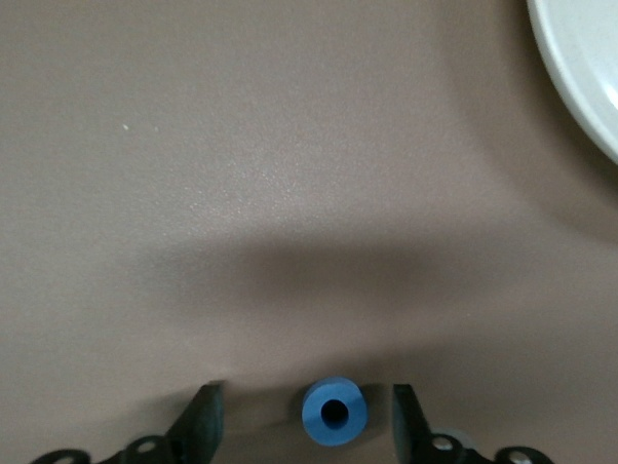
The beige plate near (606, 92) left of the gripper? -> No
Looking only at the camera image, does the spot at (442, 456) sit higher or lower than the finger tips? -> Lower
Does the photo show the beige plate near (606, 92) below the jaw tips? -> No
